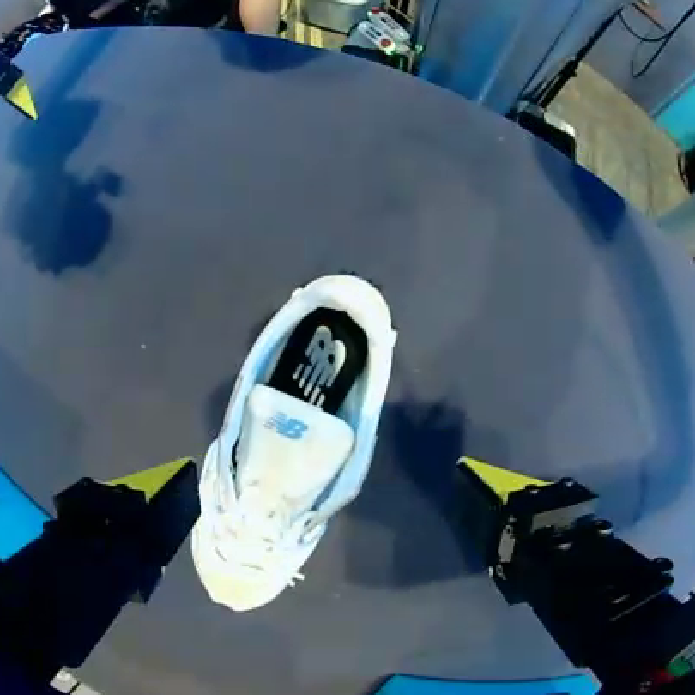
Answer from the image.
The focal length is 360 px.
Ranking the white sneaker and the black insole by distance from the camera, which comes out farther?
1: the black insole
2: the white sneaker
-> 1
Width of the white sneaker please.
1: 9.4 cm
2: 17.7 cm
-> 1
